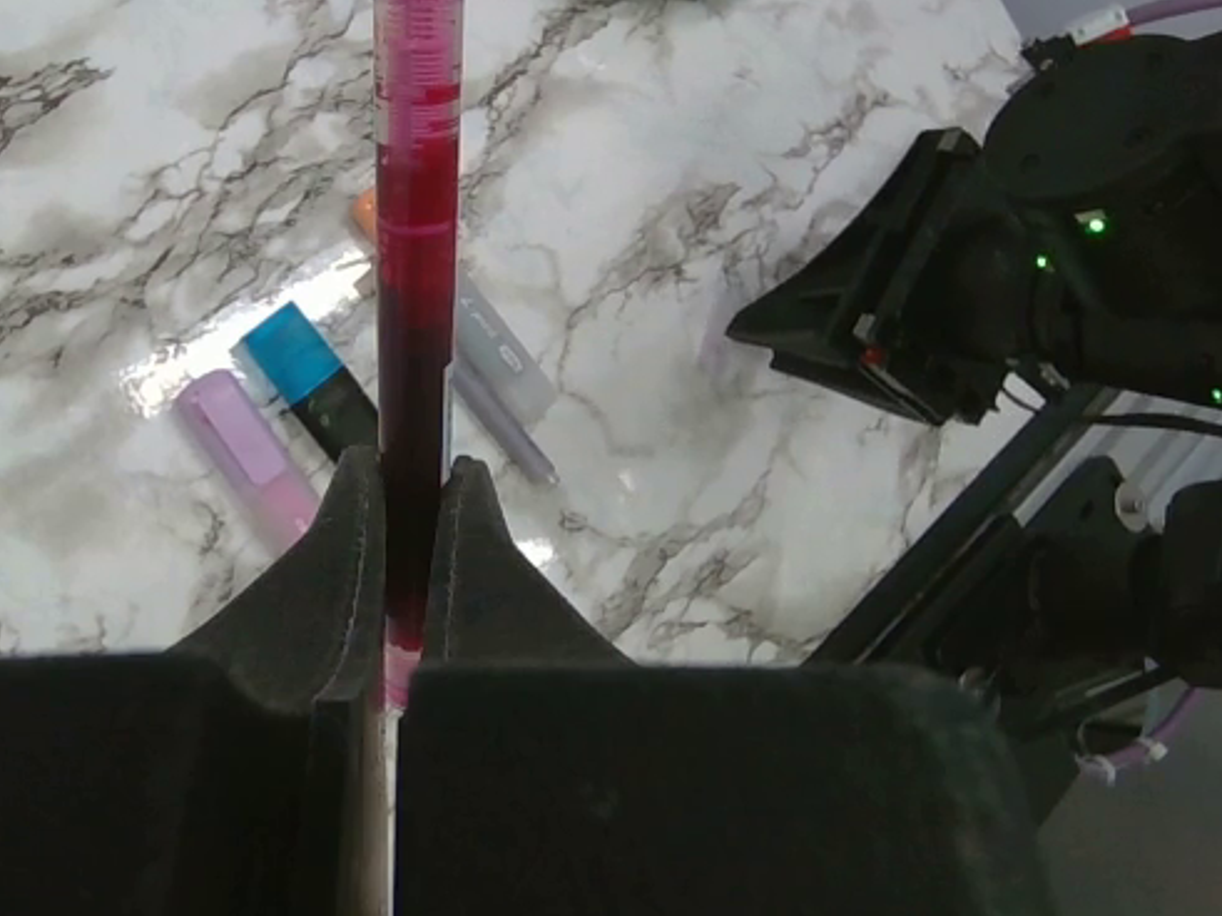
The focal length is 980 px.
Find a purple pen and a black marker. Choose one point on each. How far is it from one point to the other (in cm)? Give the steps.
Purple pen: pixel (222, 416), depth ≈ 34.9 cm
Black marker: pixel (327, 399), depth ≈ 36.9 cm
Gap in the image plane ≈ 3.5 cm
Depth gap = 36.9 − 34.9 = 2.0 cm
Total distance = √(gap in the image plane² + depth gap²) = √(3.5² + 2.0²) = 4.0 cm
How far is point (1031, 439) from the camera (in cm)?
56.5
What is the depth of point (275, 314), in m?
0.37
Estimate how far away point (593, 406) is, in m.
0.44
